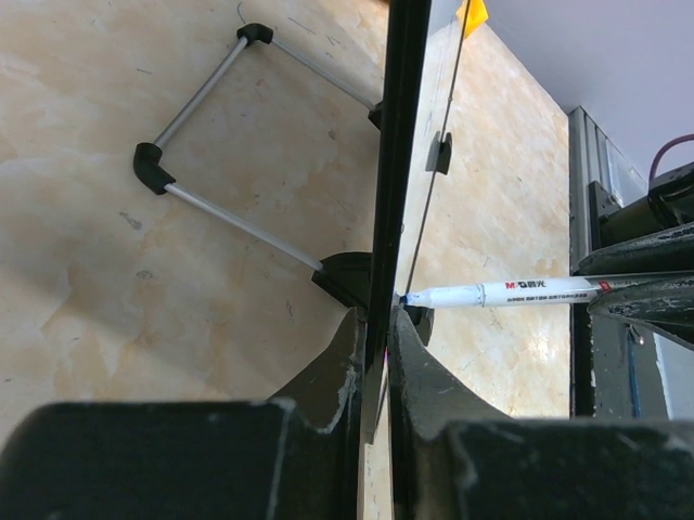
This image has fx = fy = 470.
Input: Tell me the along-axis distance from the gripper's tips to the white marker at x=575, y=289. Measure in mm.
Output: 23 mm
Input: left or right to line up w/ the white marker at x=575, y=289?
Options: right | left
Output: right
